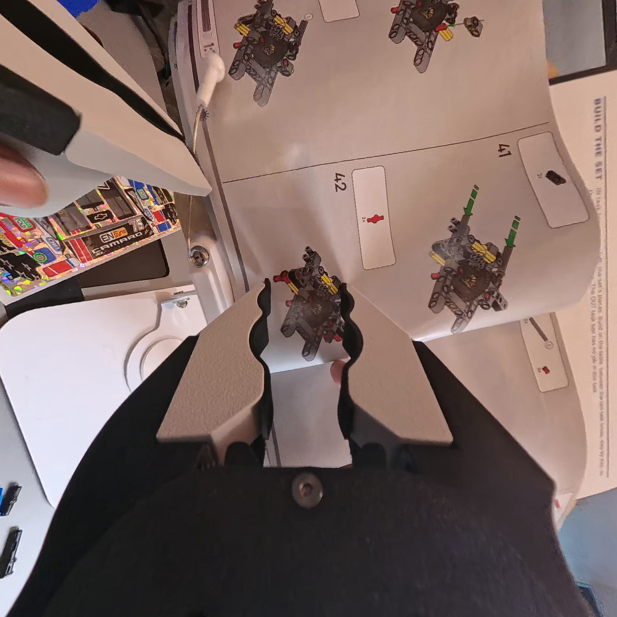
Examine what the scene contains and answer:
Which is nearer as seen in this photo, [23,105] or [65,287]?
[23,105]

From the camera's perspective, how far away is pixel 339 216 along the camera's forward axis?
14.1cm

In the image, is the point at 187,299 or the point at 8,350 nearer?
the point at 8,350

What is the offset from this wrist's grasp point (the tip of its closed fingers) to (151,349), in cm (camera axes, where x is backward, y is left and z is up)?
(-11.1, 16.0, -5.7)

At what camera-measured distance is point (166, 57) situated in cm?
33.6

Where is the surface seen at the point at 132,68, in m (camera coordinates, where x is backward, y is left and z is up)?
(-0.299, 0.203, 0.277)

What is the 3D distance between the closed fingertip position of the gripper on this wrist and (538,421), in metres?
0.170

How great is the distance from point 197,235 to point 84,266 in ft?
0.547

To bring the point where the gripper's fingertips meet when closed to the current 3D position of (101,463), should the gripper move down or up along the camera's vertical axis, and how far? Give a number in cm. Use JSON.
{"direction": "down", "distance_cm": 4.8}

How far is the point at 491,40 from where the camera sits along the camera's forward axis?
134 millimetres

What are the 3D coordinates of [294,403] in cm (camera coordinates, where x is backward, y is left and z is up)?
(-16.0, 0.9, -5.8)

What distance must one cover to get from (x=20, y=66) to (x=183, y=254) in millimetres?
281

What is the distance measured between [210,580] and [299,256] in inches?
4.94

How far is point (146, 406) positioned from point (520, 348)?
19.5cm

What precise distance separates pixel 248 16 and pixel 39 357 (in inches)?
10.38

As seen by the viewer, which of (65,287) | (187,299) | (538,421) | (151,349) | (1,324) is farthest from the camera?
(187,299)

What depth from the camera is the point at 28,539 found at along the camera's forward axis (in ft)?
0.600

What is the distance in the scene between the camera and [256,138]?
13.5 cm

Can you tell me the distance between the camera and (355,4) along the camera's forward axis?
0.133 metres

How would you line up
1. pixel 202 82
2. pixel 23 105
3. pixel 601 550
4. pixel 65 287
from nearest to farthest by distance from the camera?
pixel 23 105
pixel 202 82
pixel 65 287
pixel 601 550

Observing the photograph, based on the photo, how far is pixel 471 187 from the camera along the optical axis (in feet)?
0.451

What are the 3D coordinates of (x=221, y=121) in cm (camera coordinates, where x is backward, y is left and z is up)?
(-13.3, 4.5, 9.6)

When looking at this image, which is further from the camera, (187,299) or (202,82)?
(187,299)

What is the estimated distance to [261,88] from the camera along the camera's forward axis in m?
0.133

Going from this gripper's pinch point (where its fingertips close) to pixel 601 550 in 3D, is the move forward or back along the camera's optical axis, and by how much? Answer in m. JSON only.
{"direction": "forward", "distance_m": 3.408}

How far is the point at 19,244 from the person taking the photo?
0.198m

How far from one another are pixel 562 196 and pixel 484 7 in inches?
4.14
